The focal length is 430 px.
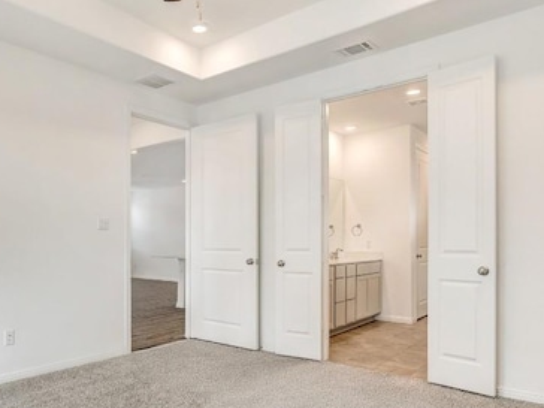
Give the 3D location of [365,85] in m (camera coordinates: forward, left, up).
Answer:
(4.01, -0.75, 0.98)

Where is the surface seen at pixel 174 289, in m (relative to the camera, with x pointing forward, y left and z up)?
(9.42, 2.22, -1.92)

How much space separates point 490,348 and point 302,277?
1521 millimetres

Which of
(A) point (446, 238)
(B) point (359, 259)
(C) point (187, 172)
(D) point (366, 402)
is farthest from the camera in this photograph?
(B) point (359, 259)

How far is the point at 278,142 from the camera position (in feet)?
14.2

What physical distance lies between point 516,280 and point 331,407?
1566 mm

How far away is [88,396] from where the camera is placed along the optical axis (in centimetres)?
273

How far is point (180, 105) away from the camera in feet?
15.7

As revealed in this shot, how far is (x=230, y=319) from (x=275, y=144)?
1.82m

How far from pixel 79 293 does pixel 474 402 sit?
10.2 ft

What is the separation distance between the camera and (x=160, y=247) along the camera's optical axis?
11674mm

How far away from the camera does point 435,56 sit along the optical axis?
3.73m

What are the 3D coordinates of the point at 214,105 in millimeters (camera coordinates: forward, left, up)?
(4895, 666, 1076)

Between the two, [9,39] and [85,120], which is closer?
[9,39]

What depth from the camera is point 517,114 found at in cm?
341

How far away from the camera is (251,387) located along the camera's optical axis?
311cm

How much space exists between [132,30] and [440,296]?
3175mm

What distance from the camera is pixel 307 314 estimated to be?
13.2ft

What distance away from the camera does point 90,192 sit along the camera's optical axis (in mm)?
3738

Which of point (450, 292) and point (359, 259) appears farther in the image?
point (359, 259)

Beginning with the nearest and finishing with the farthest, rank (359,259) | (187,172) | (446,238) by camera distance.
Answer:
(446,238), (187,172), (359,259)

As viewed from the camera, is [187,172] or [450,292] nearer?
[450,292]

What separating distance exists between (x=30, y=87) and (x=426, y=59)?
3.13 m
